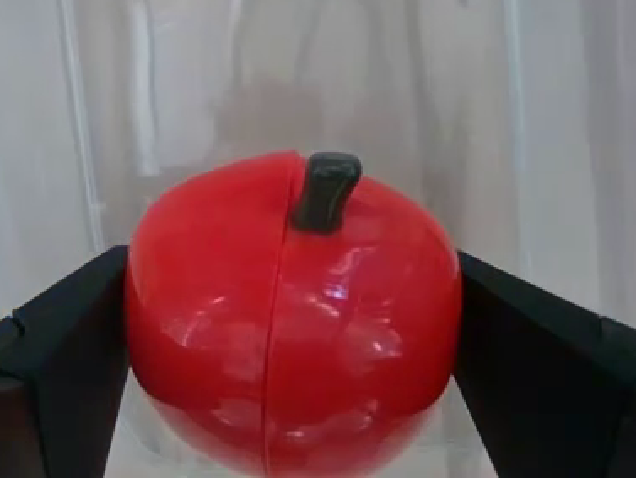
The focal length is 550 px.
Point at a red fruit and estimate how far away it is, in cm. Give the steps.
Pixel: (296, 289)
Endpoints: (127, 315), (458, 315)
Span in the image = 458 - 127 = 331 px
Physical span ~ 5.2 cm
Depth = focal length * physical span / span in the image = 550 * 5.2 / 331 = 8.6 cm
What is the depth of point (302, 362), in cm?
7.7
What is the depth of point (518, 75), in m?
0.144
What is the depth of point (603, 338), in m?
0.069
